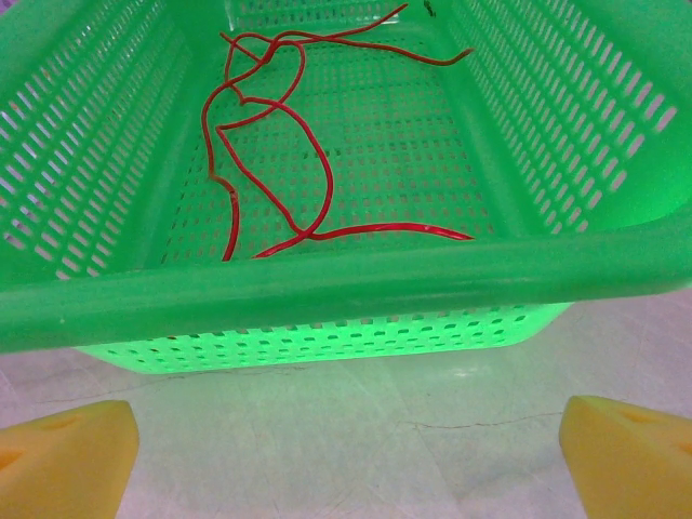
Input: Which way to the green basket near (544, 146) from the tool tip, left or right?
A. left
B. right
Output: B
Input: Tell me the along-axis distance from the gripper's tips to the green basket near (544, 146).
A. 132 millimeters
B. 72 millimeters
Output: A
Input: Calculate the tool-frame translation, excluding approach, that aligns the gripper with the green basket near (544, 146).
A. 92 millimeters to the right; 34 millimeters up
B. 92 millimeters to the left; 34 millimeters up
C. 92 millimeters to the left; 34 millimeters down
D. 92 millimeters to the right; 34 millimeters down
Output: A
